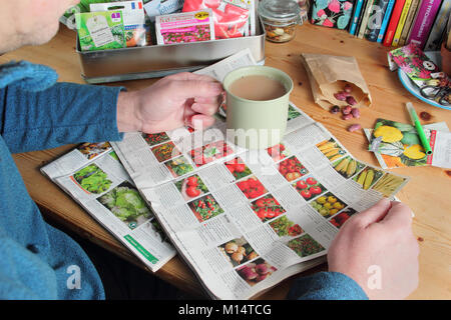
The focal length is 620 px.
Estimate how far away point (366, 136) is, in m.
0.85
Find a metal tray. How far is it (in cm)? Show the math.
Location: (162, 59)
Opposite edges: (82, 69), (263, 45)
Apparent span = √((263 - 82)² + (69 - 45)²) = 183 px
True span ≈ 27.4 cm
Distance from the camera = focal length · true span / apparent span = 620 · 27.4 / 183 = 92.8 cm
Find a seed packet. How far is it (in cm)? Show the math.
Location: (184, 27)
Opposite edges: (156, 30), (212, 24)
Apparent span = √((212 - 156)² + (30 - 24)²) = 56 px
True span ≈ 8.3 cm
Distance from the camera = focal length · true span / apparent span = 620 · 8.3 / 56 = 91.9 cm
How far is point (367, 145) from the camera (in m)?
0.84
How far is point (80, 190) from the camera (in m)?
0.79
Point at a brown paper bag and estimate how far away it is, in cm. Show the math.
Location: (335, 79)
Opposite edges: (303, 60), (370, 100)
Apparent span = √((370 - 303)² + (100 - 60)²) = 78 px
True span ≈ 11.5 cm
Distance from the camera = focal length · true span / apparent span = 620 · 11.5 / 78 = 91.4 cm
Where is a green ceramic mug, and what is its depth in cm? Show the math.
Location: (257, 113)
Opposite edges: (253, 148), (262, 66)
Apparent span = √((262 - 253)² + (148 - 66)²) = 82 px
True span ≈ 10.8 cm
Distance from the camera = focal length · true span / apparent span = 620 · 10.8 / 82 = 81.7 cm
